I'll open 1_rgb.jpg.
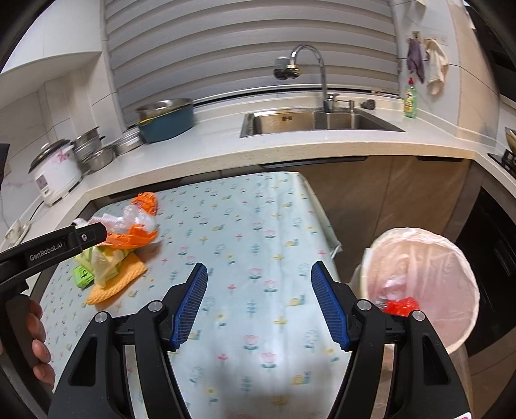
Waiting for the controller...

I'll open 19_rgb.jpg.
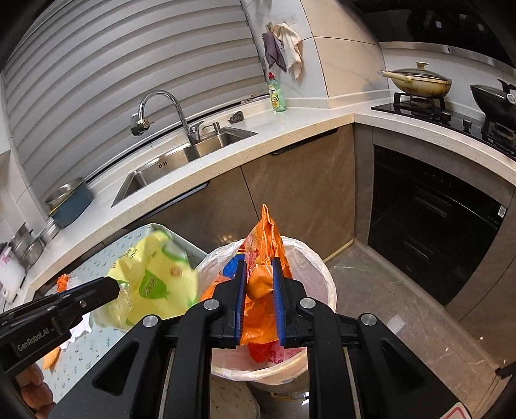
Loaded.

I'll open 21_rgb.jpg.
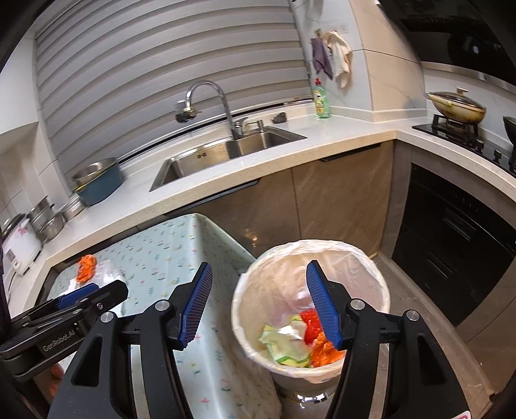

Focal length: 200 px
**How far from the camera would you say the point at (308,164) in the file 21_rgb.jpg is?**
598 mm

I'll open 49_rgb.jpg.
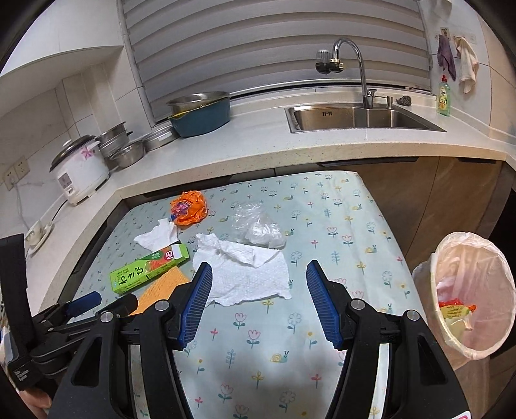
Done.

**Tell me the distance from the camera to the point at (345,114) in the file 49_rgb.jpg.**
773 mm

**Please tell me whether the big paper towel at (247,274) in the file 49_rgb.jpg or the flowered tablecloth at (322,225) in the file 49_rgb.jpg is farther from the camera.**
The flowered tablecloth

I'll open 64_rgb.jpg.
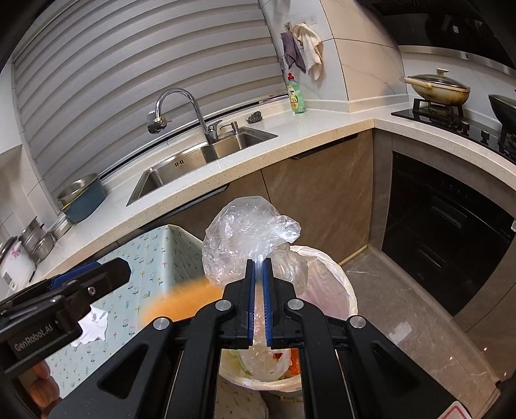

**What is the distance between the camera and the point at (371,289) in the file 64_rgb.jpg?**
878 mm

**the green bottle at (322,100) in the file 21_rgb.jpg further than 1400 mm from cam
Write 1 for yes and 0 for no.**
0

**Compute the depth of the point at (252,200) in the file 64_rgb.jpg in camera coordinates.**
140 mm

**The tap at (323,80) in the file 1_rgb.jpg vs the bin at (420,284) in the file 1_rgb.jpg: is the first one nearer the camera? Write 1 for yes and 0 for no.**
0

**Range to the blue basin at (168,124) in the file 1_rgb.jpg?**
692 mm

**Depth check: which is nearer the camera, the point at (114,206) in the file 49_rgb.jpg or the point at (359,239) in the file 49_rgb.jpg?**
The point at (359,239) in the file 49_rgb.jpg

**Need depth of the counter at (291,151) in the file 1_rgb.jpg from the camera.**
464 mm

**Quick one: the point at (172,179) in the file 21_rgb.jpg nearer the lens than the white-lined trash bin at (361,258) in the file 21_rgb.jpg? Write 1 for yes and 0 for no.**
0

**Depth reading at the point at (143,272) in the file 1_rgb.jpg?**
293 mm

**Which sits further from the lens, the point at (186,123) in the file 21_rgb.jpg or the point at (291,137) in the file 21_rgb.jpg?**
The point at (186,123) in the file 21_rgb.jpg

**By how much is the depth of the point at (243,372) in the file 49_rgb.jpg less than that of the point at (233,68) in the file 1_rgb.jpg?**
619 mm

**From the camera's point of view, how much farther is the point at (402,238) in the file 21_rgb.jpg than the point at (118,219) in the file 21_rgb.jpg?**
336 mm

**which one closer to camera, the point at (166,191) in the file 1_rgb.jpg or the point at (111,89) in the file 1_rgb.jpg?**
The point at (166,191) in the file 1_rgb.jpg

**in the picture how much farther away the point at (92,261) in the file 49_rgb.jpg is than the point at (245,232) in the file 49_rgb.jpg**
94 mm

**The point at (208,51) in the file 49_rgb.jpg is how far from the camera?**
710 mm

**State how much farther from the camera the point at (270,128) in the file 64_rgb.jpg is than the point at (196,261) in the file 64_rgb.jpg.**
237 mm

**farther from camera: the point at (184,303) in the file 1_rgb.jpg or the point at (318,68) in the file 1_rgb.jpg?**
The point at (318,68) in the file 1_rgb.jpg

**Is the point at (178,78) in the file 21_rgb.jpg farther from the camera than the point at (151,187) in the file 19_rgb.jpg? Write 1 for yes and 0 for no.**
1

